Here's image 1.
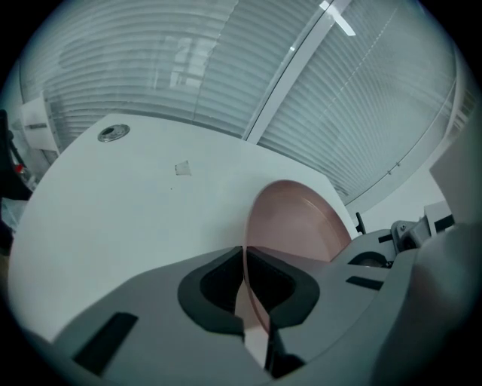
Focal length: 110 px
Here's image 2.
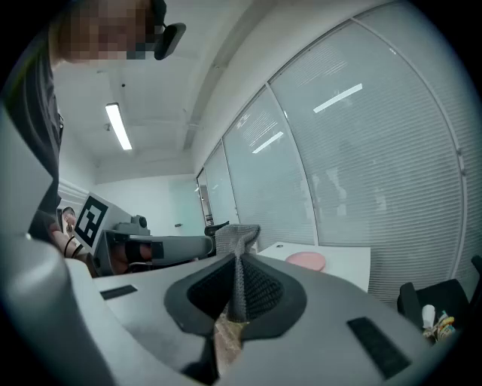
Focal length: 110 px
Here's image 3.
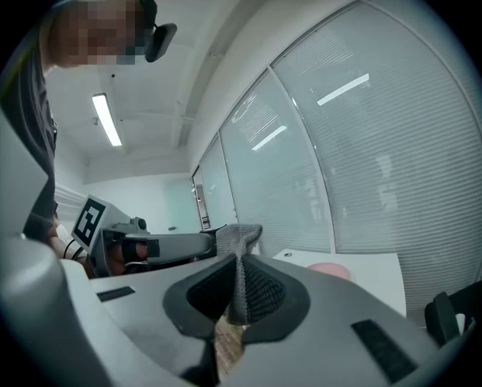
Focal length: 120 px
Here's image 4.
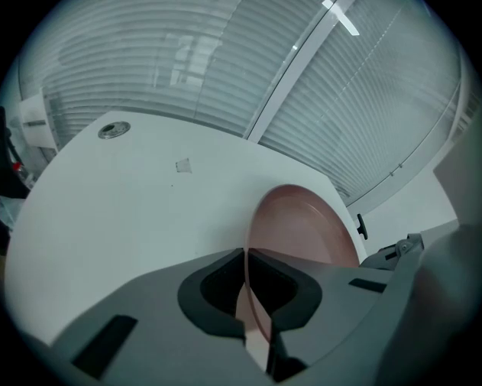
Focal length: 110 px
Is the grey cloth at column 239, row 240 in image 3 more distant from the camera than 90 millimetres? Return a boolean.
true
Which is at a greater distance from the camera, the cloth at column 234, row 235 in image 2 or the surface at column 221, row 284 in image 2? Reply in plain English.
The cloth at column 234, row 235 in image 2 is farther.
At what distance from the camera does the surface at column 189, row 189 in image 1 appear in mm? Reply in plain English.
About 140 millimetres from the camera.
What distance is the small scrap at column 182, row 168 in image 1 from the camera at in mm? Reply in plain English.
154 millimetres or so.
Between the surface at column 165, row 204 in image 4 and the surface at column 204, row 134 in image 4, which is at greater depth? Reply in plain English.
The surface at column 204, row 134 in image 4 sits farther back.
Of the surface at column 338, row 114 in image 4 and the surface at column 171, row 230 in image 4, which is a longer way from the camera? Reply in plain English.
The surface at column 338, row 114 in image 4, it's more distant.
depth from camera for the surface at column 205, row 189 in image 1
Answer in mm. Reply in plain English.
The depth is 151 millimetres.
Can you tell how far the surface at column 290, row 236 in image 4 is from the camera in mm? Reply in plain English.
166 millimetres or so.
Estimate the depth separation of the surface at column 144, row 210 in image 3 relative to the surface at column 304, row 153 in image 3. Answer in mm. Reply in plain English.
Just about 1496 millimetres.
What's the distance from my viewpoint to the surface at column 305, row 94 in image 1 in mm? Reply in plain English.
Looks like 212 millimetres.
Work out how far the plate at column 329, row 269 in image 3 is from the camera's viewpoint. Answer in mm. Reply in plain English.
It's roughly 438 millimetres from the lens.
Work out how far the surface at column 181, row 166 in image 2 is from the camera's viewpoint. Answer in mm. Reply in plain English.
About 2958 millimetres from the camera.
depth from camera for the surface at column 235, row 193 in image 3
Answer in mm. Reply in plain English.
The surface at column 235, row 193 in image 3 sits about 1383 millimetres away.
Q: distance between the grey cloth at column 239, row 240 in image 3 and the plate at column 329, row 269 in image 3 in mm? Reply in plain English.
Straight line: 637 millimetres.
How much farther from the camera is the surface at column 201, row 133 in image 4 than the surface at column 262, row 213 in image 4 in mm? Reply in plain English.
Looks like 70 millimetres.
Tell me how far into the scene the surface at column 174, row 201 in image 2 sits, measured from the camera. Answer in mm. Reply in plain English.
Roughly 2674 millimetres.
